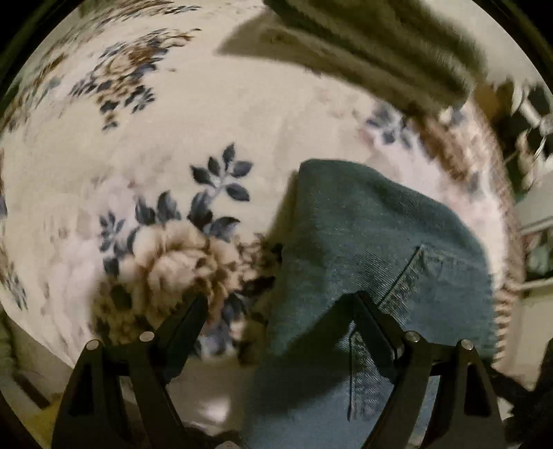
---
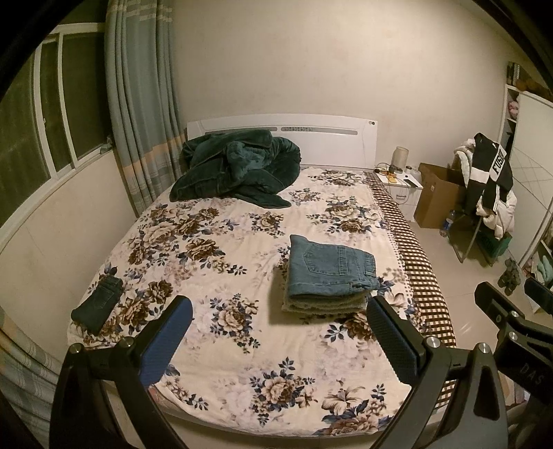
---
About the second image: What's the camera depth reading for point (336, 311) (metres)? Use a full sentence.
By my estimate, point (336, 311) is 0.873 metres from the camera.
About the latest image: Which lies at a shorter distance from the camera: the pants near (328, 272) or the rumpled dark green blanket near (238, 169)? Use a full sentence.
Of the pants near (328, 272) and the rumpled dark green blanket near (238, 169), nearest the camera position is the pants.
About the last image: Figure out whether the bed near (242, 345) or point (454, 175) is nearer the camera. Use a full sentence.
Of point (454, 175) and the bed near (242, 345), the camera is closer to the bed near (242, 345).
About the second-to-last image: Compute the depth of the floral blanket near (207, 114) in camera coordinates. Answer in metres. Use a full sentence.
The image puts the floral blanket near (207, 114) at a depth of 0.187 metres.
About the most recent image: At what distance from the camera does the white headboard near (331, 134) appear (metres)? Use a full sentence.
From the lens, the white headboard near (331, 134) is about 2.218 metres away.
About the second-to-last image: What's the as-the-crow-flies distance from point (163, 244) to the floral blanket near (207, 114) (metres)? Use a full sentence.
The direct distance between point (163, 244) and the floral blanket near (207, 114) works out to 0.138 metres.
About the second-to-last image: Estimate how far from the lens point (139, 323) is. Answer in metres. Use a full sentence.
Point (139, 323) has a depth from the camera of 0.149 metres.
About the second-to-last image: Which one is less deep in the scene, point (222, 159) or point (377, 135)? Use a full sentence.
Measured from the camera, the closer of point (222, 159) and point (377, 135) is point (222, 159).
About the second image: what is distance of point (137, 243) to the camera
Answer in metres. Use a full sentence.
Looking through the camera, point (137, 243) is about 1.310 metres away.
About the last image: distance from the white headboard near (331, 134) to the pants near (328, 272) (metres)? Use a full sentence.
Measured in 3D, the distance from the white headboard near (331, 134) to the pants near (328, 272) is 1.931 metres.
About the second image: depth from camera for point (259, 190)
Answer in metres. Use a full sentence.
Point (259, 190) lies at roughly 1.731 metres from the camera.
